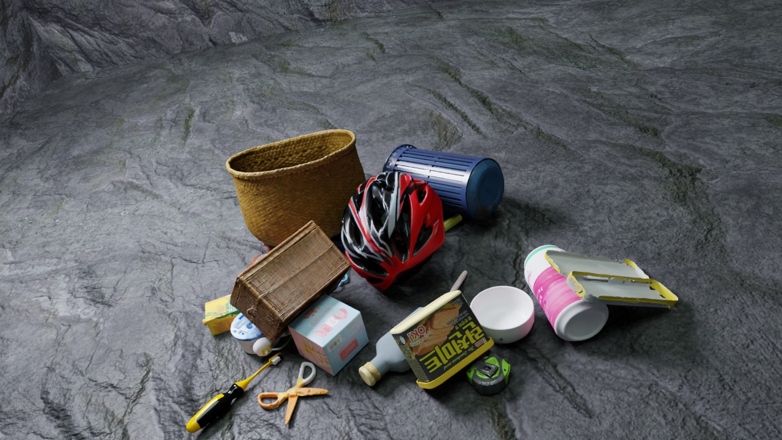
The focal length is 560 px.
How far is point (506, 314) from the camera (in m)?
0.914
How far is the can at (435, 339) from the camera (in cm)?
88.9
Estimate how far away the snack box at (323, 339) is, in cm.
97.9
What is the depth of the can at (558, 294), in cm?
93.7
